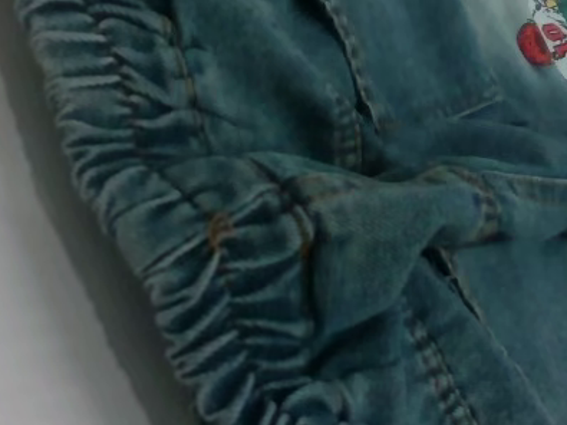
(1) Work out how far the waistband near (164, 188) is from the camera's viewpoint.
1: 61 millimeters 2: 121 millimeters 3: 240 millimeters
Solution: 3
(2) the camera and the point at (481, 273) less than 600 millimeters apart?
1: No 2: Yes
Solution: 2
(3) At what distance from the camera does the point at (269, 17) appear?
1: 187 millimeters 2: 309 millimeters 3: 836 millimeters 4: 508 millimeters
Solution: 2
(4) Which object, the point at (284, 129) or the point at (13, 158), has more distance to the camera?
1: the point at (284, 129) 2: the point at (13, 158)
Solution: 1
